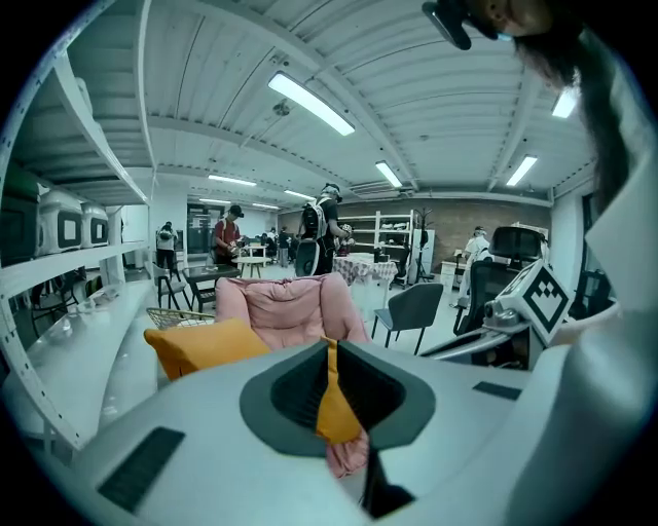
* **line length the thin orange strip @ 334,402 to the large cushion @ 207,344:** 15.5 inches
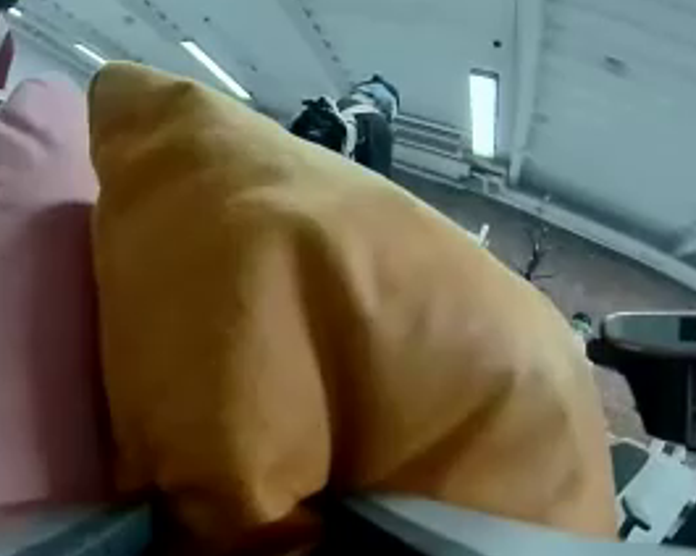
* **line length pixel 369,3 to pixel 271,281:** 135.1 inches
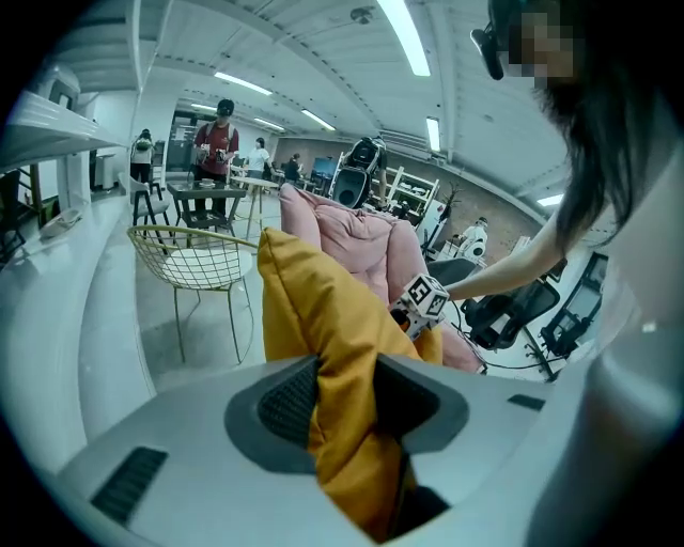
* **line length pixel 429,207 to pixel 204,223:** 166.0 inches
